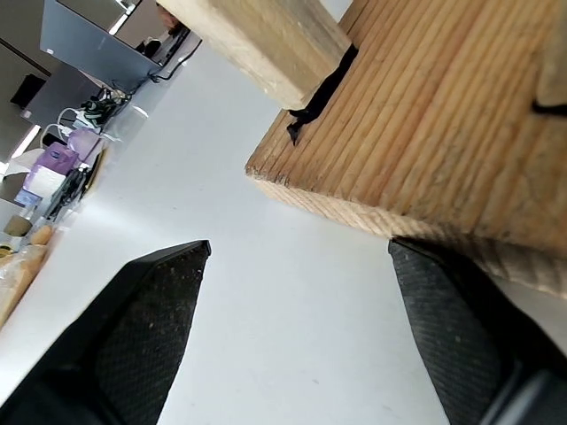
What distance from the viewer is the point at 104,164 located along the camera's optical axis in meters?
0.550

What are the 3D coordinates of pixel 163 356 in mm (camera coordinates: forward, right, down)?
(67, -32, 32)

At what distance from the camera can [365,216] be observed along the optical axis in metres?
0.099

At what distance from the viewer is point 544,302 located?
7.1 cm

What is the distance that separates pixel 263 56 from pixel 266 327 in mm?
116

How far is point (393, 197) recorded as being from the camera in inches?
3.39

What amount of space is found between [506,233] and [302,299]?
0.241 feet

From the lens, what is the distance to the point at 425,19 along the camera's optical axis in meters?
0.116

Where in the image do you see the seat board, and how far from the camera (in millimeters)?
(442,115), 89 millimeters

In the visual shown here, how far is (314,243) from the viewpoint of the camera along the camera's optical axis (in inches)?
4.89

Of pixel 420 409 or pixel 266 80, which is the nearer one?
pixel 420 409

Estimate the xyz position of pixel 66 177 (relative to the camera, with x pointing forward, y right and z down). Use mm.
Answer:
(646, -542, -125)

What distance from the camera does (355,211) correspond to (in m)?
0.100

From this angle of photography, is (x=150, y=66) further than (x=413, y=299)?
Yes

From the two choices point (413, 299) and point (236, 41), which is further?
point (236, 41)

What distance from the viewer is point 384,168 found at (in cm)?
9.4

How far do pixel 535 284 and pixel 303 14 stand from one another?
0.129 m
